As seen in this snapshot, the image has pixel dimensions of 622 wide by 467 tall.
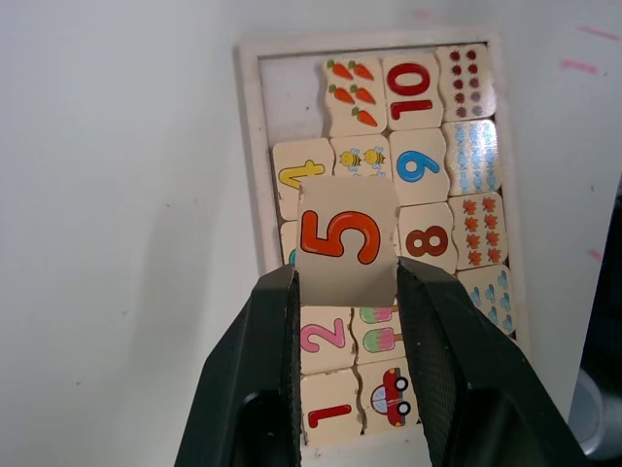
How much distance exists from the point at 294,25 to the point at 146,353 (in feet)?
0.542

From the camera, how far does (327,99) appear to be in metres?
0.177

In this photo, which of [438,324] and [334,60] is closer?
[438,324]

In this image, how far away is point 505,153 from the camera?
190 millimetres

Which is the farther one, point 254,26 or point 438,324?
point 254,26

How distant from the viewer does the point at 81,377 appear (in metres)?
0.171

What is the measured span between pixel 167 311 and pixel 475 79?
18.3cm

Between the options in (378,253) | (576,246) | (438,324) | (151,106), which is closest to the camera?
(438,324)

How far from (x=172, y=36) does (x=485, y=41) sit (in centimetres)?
15.0

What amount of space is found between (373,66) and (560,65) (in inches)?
3.94

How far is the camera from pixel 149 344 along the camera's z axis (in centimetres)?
17.4

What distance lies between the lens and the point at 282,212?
17.5 centimetres

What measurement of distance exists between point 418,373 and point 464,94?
0.488 ft

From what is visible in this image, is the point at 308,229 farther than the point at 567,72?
No

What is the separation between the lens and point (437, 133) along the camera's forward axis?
0.599 feet

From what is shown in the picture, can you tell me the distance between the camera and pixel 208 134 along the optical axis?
6.87 inches

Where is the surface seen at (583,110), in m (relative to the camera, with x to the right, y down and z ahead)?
(0.143, -0.063, 0.196)

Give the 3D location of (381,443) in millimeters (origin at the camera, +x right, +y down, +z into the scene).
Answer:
(36, 103, 187)

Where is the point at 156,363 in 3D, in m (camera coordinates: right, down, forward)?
(-0.069, 0.060, 0.175)

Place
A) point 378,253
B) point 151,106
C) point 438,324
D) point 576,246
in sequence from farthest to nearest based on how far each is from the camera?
point 576,246 → point 151,106 → point 378,253 → point 438,324

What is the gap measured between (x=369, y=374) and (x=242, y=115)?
13.5 centimetres

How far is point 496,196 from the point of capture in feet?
0.619

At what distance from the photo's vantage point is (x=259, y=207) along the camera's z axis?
17.6 cm
